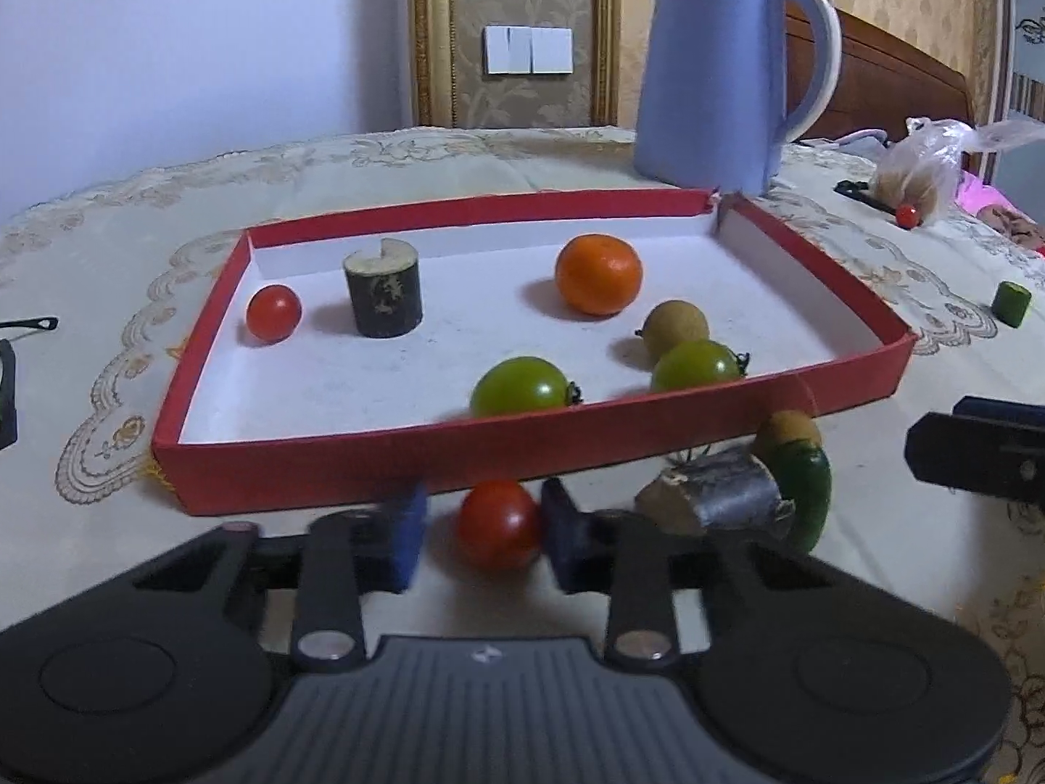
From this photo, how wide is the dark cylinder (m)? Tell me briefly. Around 0.032 m across.
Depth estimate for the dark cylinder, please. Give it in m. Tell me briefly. Roughly 0.233 m from the viewpoint.
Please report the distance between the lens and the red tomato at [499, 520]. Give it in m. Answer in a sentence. The depth is 0.140 m.
